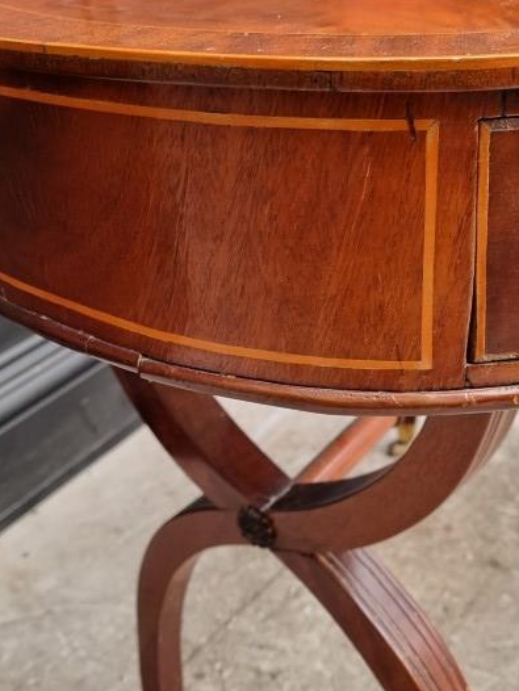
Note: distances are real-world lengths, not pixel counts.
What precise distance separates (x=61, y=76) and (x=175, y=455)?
526 mm

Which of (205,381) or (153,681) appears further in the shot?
(153,681)

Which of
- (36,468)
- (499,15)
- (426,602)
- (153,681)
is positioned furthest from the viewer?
(36,468)

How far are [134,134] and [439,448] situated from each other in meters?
0.39

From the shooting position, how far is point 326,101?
1.93 ft

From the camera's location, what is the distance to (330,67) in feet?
1.86

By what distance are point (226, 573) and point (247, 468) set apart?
25.7 inches

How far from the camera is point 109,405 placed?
2045mm

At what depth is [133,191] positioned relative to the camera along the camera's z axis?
0.68 meters

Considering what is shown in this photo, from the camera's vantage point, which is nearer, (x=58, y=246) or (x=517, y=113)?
(x=517, y=113)

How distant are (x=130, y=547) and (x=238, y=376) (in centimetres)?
114

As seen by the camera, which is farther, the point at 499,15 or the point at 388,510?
the point at 388,510

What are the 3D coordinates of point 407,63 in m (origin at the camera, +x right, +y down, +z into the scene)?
(0.09, -0.16, 0.56)

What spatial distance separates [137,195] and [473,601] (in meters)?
1.12

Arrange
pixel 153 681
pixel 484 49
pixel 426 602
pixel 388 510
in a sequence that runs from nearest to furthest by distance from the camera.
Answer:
pixel 484 49
pixel 388 510
pixel 153 681
pixel 426 602

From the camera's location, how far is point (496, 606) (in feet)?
5.08

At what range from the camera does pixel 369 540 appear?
95 cm

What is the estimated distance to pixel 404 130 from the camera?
59 cm

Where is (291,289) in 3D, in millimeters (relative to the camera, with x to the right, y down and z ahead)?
(22, -38, 653)

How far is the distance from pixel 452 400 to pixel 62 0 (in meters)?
0.47

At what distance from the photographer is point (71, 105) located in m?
0.67

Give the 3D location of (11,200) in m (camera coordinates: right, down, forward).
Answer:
(-0.19, -0.11, 0.77)

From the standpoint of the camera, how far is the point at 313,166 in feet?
2.00
